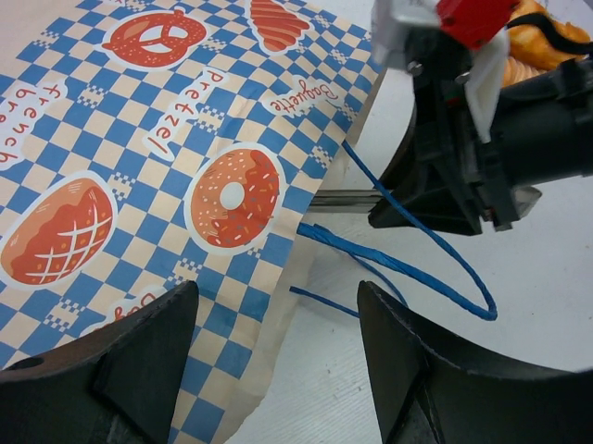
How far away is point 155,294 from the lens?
0.474 ft

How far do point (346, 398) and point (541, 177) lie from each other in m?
0.24

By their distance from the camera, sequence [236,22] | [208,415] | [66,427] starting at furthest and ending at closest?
[236,22] > [208,415] > [66,427]

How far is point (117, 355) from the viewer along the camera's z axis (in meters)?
0.08

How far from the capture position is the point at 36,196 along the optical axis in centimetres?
15.6

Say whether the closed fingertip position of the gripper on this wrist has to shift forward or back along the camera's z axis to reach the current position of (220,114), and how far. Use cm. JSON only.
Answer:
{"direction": "forward", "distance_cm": 2.3}

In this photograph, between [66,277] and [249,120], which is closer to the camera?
[66,277]

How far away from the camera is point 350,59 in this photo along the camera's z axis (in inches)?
9.18

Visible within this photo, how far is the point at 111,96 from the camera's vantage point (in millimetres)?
174

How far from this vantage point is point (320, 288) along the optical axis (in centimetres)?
35.5

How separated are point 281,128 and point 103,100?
0.09m

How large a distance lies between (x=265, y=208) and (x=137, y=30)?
13.4 cm

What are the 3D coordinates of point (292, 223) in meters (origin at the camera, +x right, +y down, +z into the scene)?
(-0.004, -0.001, 0.151)

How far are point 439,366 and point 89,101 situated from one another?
187mm

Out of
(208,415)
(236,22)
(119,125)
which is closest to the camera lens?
(208,415)

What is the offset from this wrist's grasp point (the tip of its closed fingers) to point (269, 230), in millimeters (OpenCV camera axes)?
(-6, -22, 3)

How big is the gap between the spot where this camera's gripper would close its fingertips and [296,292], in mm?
203

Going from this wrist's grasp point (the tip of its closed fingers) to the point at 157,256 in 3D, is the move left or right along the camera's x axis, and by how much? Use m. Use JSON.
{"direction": "left", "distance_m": 0.052}

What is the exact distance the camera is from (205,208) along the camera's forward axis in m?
0.16

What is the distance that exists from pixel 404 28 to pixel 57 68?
170mm

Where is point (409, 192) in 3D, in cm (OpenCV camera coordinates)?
(6.3, -1.9, 21.3)

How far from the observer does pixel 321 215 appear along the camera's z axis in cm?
38.2

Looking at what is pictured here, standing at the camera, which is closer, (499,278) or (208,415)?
(208,415)

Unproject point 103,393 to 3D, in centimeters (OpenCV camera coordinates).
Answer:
(-4.0, 3.4, 7.3)

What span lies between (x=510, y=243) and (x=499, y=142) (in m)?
0.28

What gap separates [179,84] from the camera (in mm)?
179

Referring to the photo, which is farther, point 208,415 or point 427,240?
point 427,240
